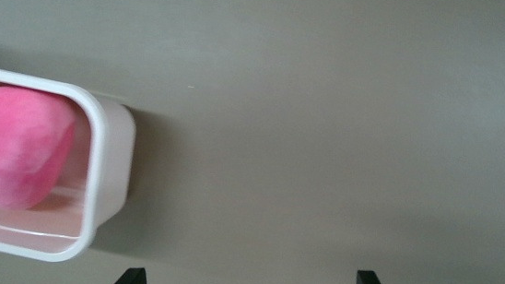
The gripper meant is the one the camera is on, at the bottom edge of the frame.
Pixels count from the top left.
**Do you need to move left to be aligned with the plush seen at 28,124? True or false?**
True

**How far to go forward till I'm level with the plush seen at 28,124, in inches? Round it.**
About 12 in

